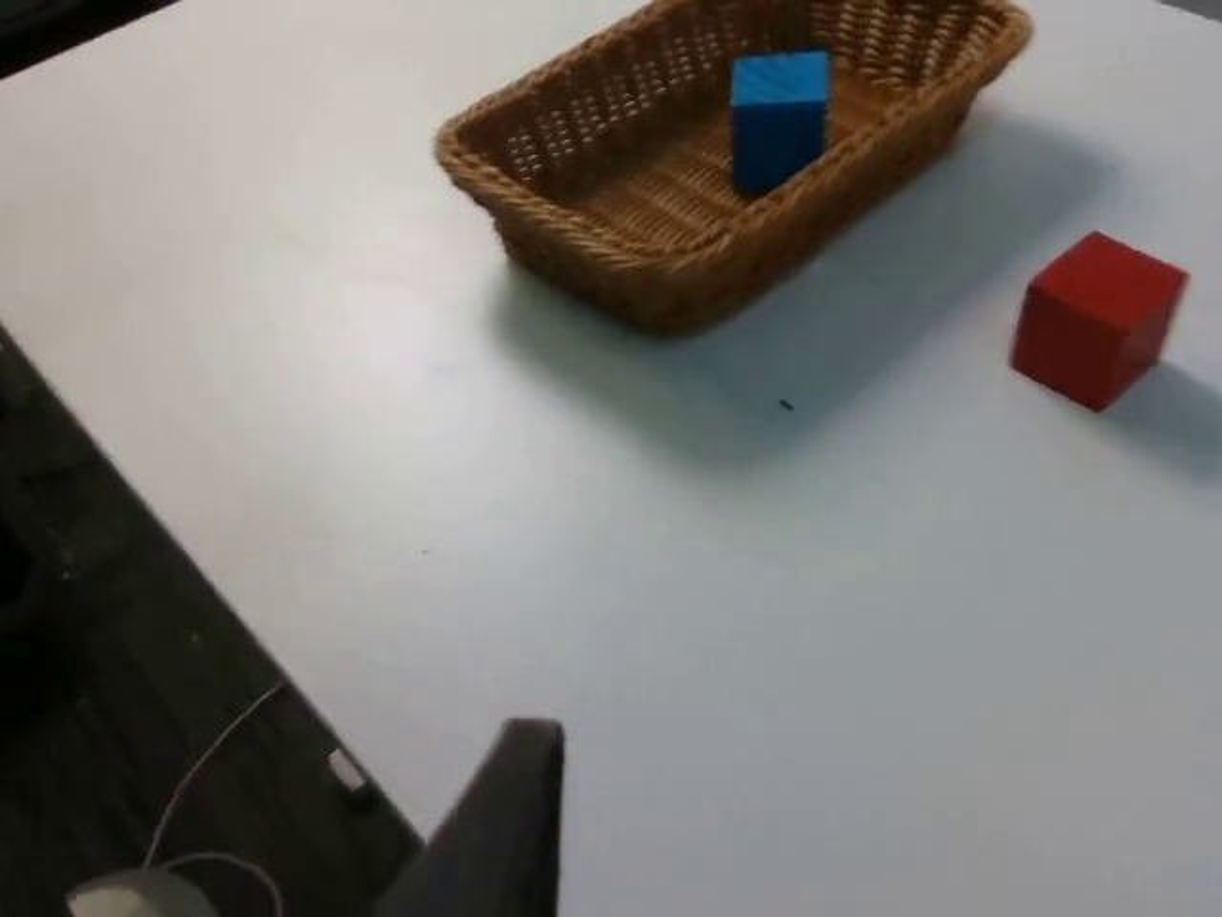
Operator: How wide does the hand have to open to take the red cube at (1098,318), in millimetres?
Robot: About 70 mm, judging by the image.
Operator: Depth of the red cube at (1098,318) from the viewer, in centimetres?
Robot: About 49.7 cm.
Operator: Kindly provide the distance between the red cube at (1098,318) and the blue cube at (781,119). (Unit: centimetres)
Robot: Roughly 20.4 cm in a straight line.
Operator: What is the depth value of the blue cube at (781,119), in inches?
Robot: 24.1 in, roughly.
